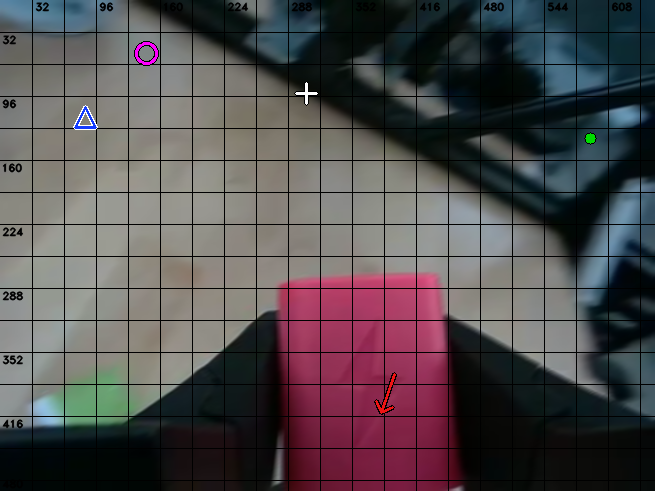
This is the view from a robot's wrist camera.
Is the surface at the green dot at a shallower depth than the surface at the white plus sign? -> no
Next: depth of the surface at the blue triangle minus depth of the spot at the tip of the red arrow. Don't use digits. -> twenty-five centimetres
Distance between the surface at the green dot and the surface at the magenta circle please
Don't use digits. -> fifty-five centimetres
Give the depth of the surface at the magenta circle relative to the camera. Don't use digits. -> forty centimetres
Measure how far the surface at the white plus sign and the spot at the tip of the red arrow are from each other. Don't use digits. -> forty-six centimetres
